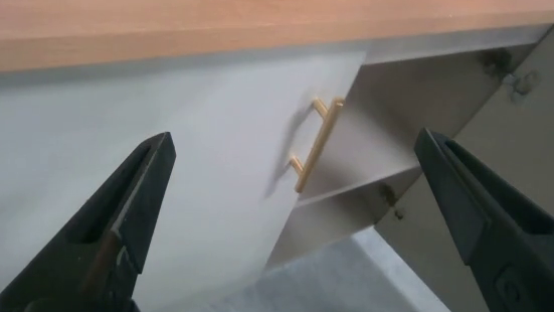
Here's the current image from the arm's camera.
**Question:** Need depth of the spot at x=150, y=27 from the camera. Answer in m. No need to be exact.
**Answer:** 0.16 m.

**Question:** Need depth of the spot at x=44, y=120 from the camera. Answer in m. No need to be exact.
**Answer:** 0.18 m.

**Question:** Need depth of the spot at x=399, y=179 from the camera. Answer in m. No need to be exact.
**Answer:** 0.83 m.

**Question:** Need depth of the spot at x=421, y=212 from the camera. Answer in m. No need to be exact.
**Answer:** 0.80 m.

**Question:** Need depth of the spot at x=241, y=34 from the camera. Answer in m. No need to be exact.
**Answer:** 0.19 m.

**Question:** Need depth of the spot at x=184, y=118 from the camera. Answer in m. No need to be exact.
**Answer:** 0.24 m.

